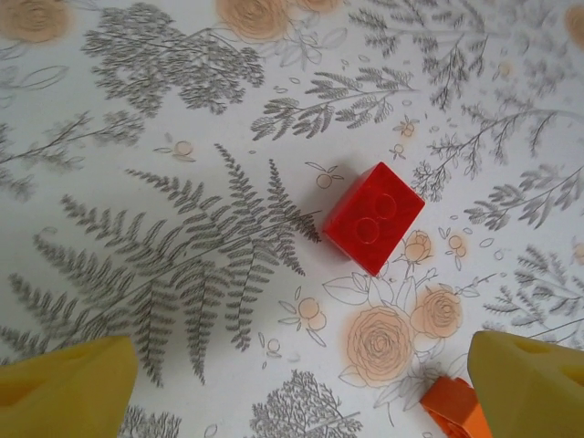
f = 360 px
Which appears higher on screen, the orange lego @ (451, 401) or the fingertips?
the fingertips
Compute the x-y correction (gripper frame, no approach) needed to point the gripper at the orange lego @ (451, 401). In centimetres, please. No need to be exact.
right 7 and down 8
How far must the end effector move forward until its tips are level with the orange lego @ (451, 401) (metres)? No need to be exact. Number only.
0.05
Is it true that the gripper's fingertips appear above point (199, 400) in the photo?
yes
